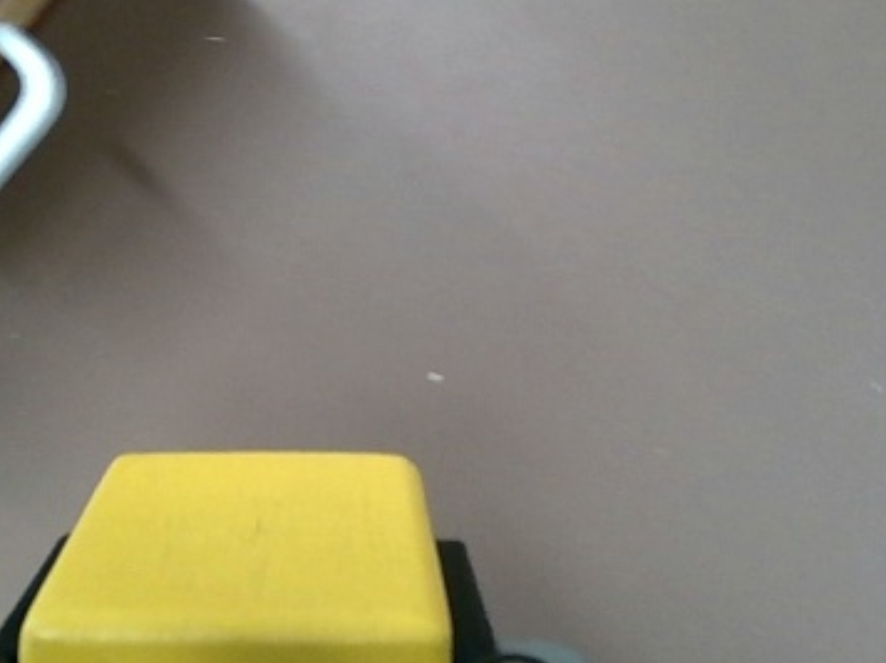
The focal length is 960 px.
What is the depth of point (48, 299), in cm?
46.8
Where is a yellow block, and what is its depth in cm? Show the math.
Location: (239, 629)
Edge pixels: (21, 643), (450, 643)
Size in pixels = 450 - 21 = 429 px
True size ≈ 4.9 cm
Depth = focal length · true size / size in pixels = 960 · 4.9 / 429 = 11.0 cm
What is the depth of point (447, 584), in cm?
13.7
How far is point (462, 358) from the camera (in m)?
0.439
